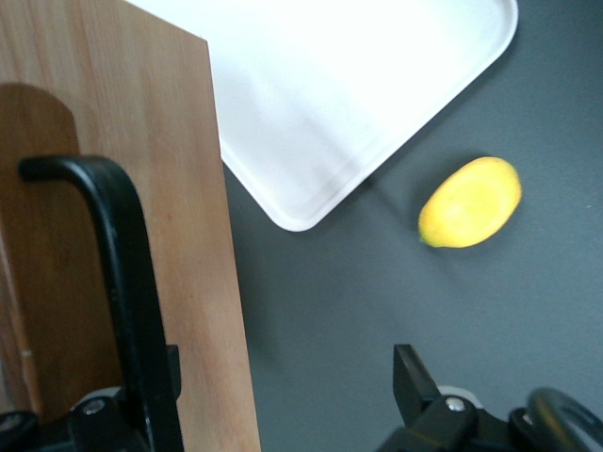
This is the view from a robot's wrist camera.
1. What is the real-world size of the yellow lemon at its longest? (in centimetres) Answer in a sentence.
It comes to about 8.4 centimeters.
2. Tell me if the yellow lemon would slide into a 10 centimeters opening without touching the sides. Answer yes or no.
yes
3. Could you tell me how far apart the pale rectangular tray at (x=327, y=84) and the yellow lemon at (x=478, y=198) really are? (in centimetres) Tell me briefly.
Around 16.7 centimeters, point to point.
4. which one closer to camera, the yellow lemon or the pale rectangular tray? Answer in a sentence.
The yellow lemon sits closer.
